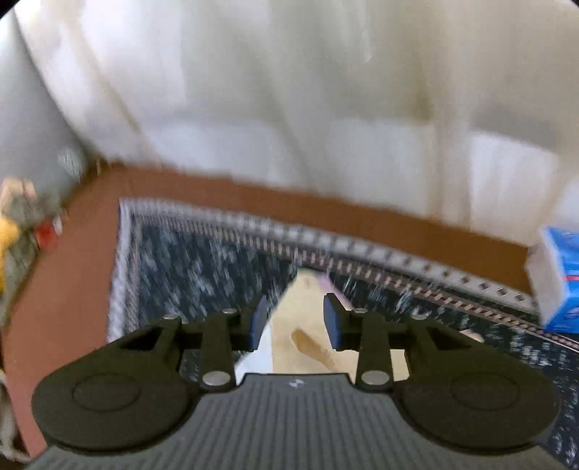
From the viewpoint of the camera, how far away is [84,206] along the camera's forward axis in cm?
54.4

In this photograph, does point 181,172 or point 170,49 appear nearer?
point 170,49

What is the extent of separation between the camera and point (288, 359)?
0.675 feet

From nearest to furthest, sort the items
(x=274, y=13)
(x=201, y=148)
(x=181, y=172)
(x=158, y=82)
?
(x=274, y=13) → (x=158, y=82) → (x=201, y=148) → (x=181, y=172)

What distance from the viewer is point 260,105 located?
30.0cm

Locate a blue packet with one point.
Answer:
(561,282)

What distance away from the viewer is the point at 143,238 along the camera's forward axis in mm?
384

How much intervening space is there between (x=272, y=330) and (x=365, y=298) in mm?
90

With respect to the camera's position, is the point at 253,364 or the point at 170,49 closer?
the point at 253,364

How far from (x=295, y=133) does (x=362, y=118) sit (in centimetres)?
9.0

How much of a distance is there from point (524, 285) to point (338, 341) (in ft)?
0.803

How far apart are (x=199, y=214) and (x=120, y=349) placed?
0.347 meters

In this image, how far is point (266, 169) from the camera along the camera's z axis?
393 mm

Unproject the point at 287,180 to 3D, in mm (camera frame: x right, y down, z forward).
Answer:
(-10, -86, 389)

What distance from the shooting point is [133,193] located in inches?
19.56

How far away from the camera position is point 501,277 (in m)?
0.215

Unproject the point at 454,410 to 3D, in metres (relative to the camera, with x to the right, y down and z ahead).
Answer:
(0.035, 0.037, 0.042)

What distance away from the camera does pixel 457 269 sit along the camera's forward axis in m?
0.238
